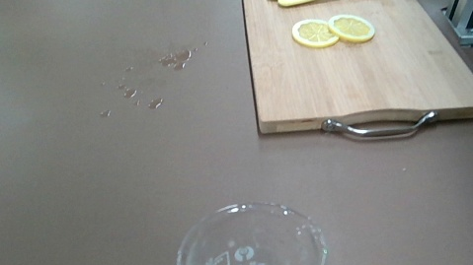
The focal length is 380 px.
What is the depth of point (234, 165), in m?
0.34
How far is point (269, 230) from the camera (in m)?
0.16
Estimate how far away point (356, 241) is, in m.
0.29
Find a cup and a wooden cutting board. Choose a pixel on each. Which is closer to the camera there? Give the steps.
Cup: at (250, 261), depth ≈ 16.6 cm
Wooden cutting board: at (399, 76), depth ≈ 40.7 cm
Compare the depths: 16.6 < 40.7
Closer: cup
